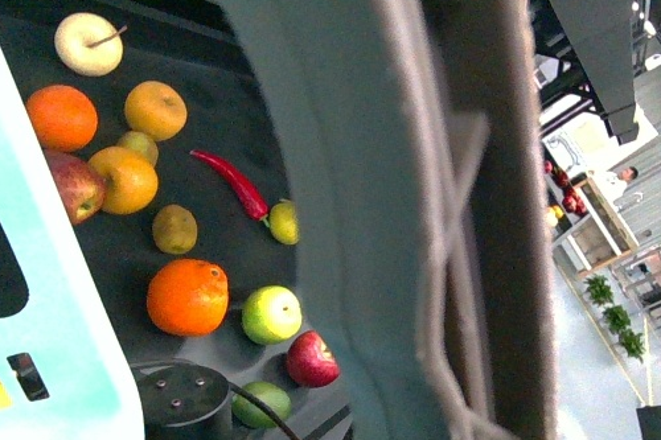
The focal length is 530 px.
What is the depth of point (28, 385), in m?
0.220
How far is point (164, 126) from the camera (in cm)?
72.3
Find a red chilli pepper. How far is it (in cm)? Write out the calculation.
Location: (233, 184)
Opposite edges: (205, 150), (266, 216)
Apparent size = √((266 - 205)² + (216 - 150)²) = 90 px
Actual size ≈ 13.8 cm
Distance = focal length · actual size / apparent size = 530 · 13.8 / 90 = 81.3 cm
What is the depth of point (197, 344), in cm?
65.4
